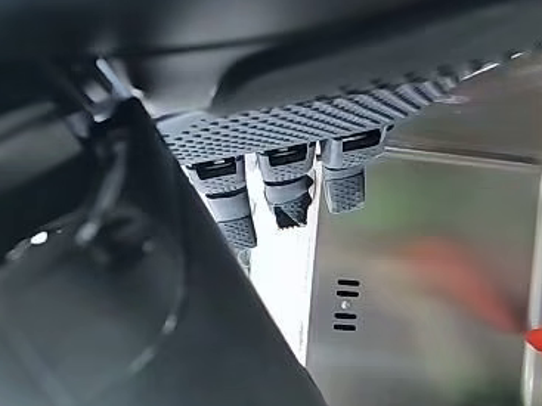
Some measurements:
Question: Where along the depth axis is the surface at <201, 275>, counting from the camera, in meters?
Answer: 0.064 meters

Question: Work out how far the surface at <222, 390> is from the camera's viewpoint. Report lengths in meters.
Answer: 0.063 meters

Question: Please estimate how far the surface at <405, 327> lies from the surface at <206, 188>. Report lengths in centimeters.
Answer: 32.3 centimeters

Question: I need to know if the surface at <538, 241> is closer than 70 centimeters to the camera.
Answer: yes

